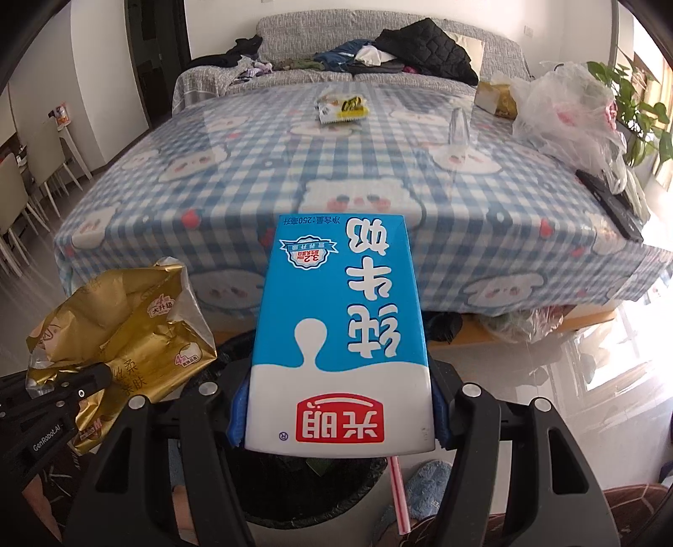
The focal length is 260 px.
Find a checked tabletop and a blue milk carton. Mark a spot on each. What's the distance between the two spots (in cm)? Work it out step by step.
Checked tabletop: pixel (253, 168), depth ≈ 24.8 cm
Blue milk carton: pixel (341, 320), depth ≈ 9.4 cm
Offset across the image ≈ 15.9 cm
Depth offset = 24.8 - 9.4 = 15.4 cm
Distance = √(offset across the image² + depth offset²) = √(15.9² + 15.4²) = 22.1 cm
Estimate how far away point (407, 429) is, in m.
0.070
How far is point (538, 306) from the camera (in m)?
0.314
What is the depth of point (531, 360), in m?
0.557
